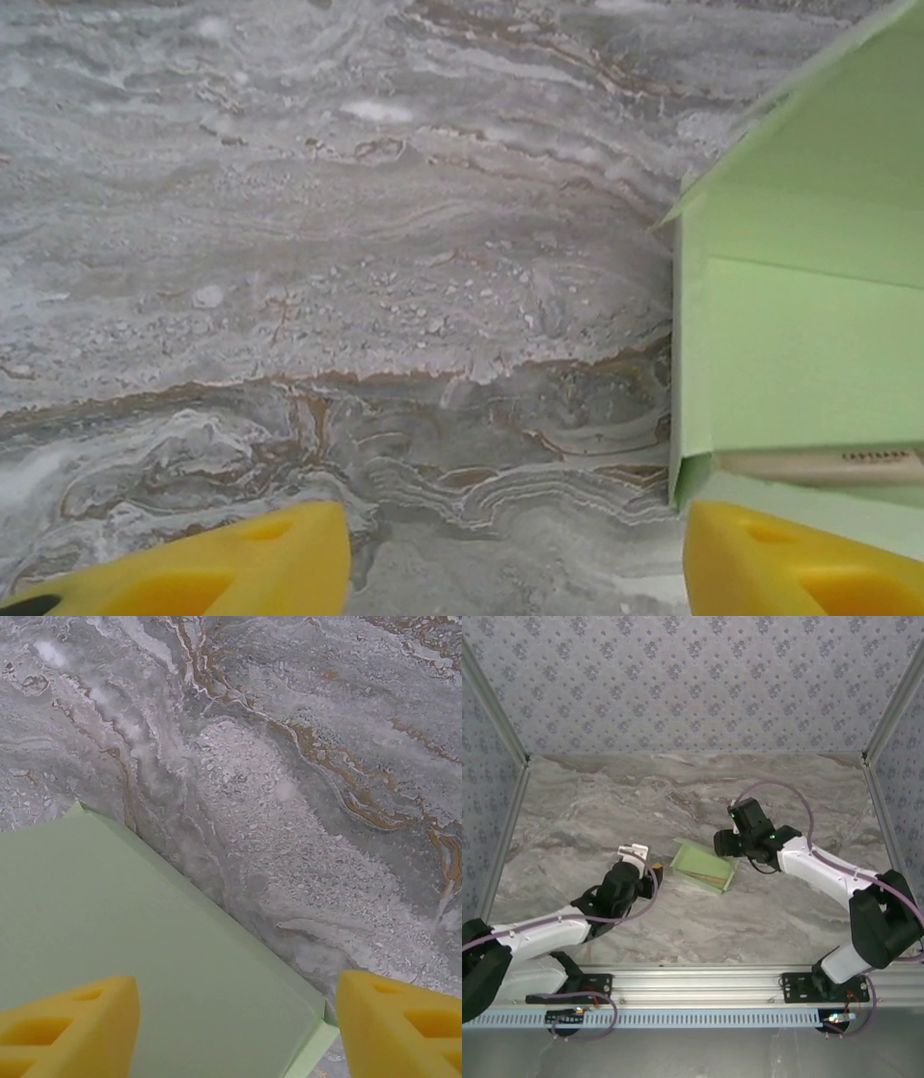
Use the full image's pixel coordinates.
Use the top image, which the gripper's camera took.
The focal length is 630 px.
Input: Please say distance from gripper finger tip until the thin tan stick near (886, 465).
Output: around 6.1 inches
